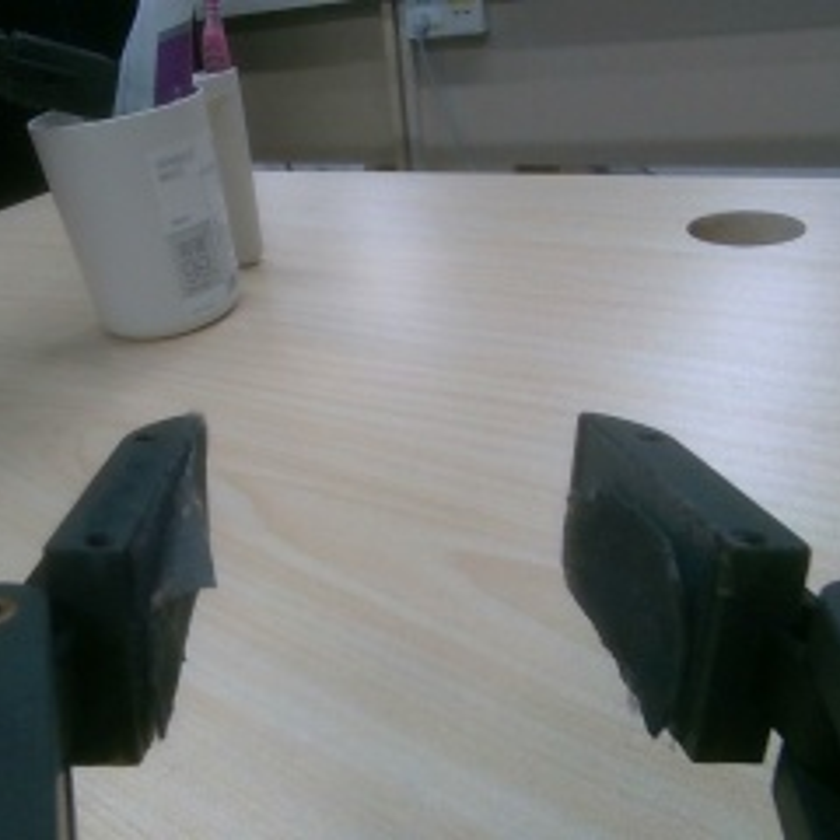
The true width of the cup at pixel <127, 166> is 68 mm.
From where the picture was taken, the cup at pixel <127, 166> is about 304 mm away.
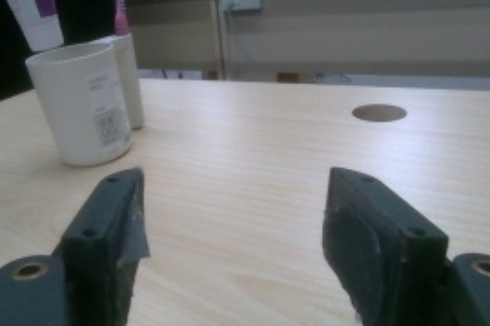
From where the picture was taken, the white tube at pixel <31, 8> is about 296 mm away.
